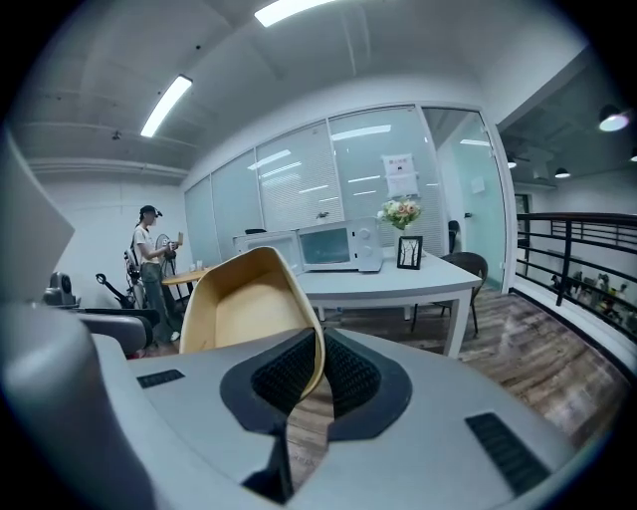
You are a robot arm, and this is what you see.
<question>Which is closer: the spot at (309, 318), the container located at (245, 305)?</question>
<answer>The spot at (309, 318).</answer>
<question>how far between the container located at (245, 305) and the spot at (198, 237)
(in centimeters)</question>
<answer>331.3 cm.</answer>
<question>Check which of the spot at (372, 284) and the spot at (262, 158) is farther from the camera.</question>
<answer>The spot at (262, 158).</answer>
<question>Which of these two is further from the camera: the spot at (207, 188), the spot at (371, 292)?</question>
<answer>The spot at (207, 188).</answer>
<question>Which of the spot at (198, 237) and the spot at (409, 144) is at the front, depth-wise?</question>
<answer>The spot at (409, 144).</answer>
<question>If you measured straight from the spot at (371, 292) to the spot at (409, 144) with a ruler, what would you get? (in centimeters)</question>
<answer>176.0 cm.</answer>
